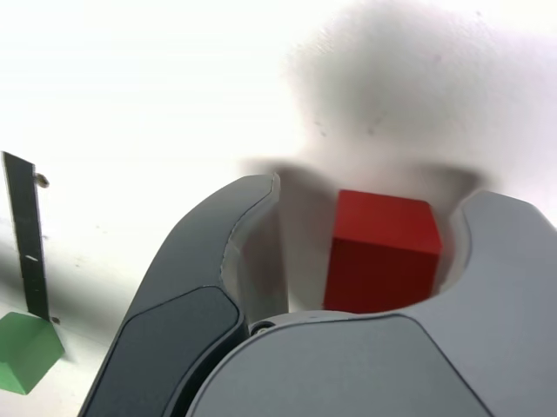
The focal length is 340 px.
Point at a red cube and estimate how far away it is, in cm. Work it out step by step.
Position in the image: (383, 252)
Edges: (331, 249), (438, 263)
Size in pixels = sqrt((438 - 331)**2 + (263 - 249)**2) = 108 px
Physical size ~ 3.7 cm
Depth = focal length * physical size / size in pixels = 340 * 3.7 / 108 = 11.6 cm
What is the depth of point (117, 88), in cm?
15.7
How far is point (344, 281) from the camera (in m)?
0.126
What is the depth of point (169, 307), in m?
0.072
